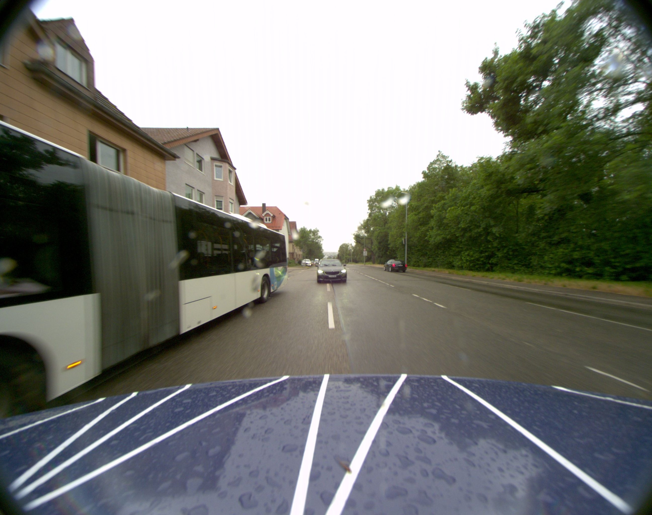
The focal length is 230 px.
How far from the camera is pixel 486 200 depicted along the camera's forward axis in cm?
1857

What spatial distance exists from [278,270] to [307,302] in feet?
6.86

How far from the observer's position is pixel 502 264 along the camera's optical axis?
18598 mm

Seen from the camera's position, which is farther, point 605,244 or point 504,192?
point 504,192

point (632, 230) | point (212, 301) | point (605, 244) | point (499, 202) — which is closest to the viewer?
point (212, 301)

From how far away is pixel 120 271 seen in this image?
9.72ft

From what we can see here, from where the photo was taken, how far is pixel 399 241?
1351 inches

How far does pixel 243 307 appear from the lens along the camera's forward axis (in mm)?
6405

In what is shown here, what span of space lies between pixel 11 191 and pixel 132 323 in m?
1.88

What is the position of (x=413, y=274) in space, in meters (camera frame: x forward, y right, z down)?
(25.08, 9.40, 1.54)

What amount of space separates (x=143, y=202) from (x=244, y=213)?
41.4 metres

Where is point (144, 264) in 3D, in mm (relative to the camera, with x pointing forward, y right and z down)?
(3335, -2671, 59)

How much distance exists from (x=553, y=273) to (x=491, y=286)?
424cm

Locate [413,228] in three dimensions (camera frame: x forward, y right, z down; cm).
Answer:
(3045, 1144, -425)

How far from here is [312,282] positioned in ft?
50.7

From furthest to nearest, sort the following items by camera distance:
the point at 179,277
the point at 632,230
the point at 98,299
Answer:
1. the point at 632,230
2. the point at 179,277
3. the point at 98,299

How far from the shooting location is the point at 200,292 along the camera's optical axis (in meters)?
4.54

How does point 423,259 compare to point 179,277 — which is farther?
point 423,259

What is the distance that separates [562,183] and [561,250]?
241 inches

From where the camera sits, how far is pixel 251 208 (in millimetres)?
47484

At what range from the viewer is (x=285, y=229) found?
1922 inches

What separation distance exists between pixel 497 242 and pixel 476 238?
2549 mm

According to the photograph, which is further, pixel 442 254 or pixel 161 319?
pixel 442 254
